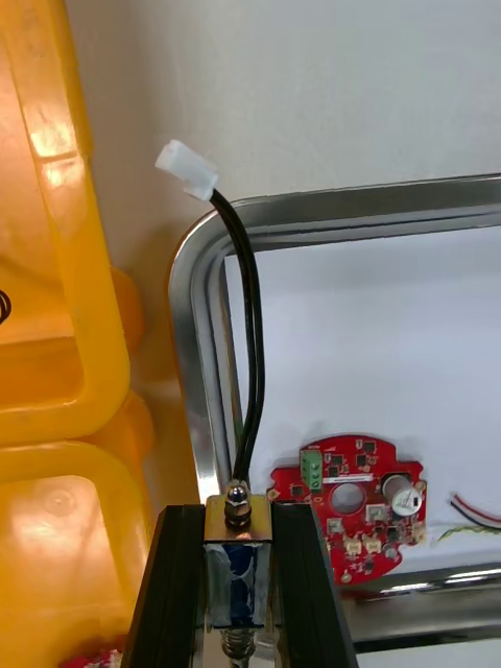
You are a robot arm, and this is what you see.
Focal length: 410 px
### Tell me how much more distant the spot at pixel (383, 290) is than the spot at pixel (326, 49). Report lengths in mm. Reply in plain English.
I'd say 29 millimeters.

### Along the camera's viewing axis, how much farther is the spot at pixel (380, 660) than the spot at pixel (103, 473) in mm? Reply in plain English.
Looks like 104 millimeters.

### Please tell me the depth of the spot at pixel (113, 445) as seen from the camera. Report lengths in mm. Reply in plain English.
154 millimeters, roughly.

